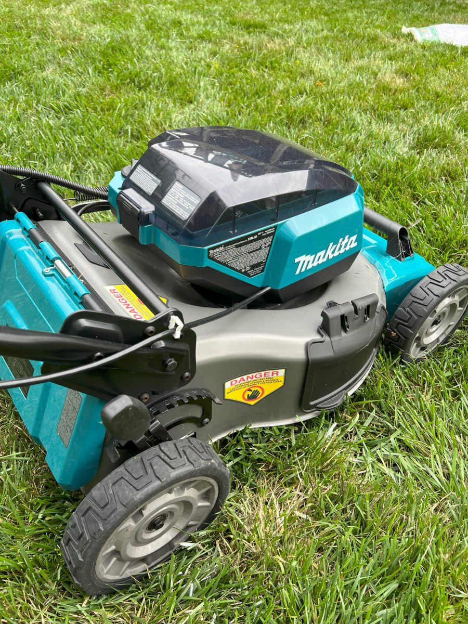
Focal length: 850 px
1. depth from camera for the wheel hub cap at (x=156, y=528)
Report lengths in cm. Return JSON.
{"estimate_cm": 96.4}
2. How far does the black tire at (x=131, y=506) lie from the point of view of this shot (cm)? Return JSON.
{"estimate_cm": 87.9}
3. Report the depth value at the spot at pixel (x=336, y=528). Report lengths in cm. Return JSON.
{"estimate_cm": 102.4}
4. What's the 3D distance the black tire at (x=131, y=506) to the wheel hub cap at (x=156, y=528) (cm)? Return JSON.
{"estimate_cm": 9.8}
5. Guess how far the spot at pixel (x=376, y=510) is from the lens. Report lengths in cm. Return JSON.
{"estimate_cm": 103.4}
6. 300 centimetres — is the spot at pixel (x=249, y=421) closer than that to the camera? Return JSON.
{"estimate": true}
